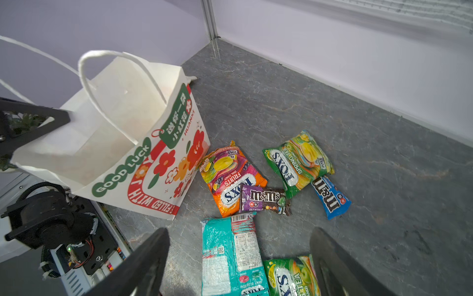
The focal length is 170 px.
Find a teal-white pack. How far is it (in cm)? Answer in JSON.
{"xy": [234, 275], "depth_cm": 31.1}
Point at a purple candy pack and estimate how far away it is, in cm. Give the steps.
Position in the image: (258, 198)
Opposite edges: (240, 197), (289, 200)
Size in the image = √((289 − 240)² + (200 − 197)²) = 49 px
Physical size ≈ 11.7 cm
Depth = focal length × physical size / size in the image = 170 × 11.7 / 49 = 40.6 cm
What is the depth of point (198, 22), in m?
0.72
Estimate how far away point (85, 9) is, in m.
0.45
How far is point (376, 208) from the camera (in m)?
0.38
